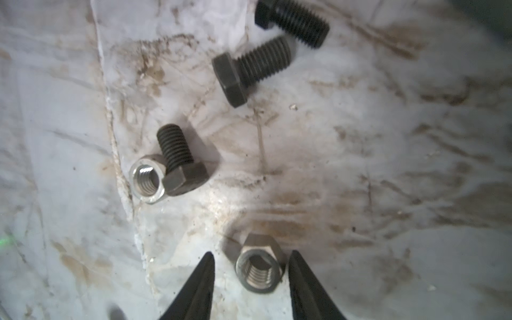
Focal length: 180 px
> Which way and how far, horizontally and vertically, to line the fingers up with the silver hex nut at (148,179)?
64 millimeters left / 29 millimeters up
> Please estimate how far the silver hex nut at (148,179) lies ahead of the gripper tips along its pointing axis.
29 millimeters
